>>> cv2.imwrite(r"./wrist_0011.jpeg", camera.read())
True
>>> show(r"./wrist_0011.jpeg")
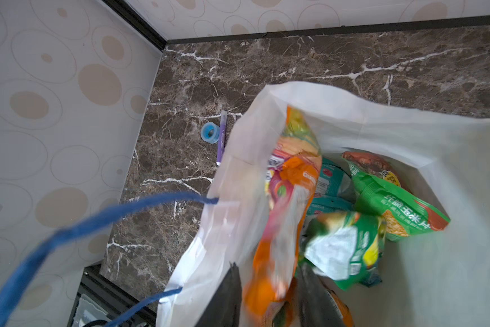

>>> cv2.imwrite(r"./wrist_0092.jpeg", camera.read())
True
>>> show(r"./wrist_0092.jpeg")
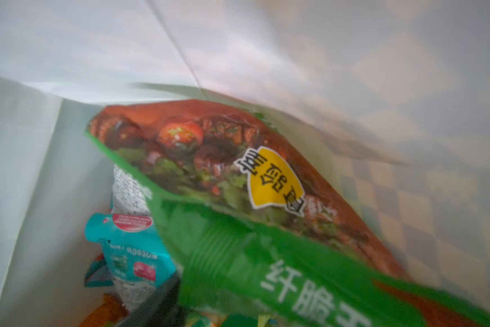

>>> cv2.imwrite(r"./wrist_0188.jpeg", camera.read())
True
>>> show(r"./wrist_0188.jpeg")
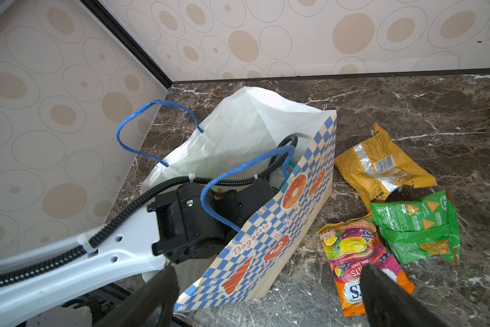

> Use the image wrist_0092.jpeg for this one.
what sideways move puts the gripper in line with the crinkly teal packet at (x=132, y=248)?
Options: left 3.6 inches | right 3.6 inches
left 3.6 inches
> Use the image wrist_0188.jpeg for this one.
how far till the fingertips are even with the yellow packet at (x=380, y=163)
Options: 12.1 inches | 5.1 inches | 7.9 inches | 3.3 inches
12.1 inches
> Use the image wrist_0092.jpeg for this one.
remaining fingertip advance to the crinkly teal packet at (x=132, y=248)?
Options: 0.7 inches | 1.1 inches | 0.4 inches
1.1 inches
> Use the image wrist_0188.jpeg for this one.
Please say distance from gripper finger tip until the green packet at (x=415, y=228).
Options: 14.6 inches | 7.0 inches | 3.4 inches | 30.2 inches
14.6 inches
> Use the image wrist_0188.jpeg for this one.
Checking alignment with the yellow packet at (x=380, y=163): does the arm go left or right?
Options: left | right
right
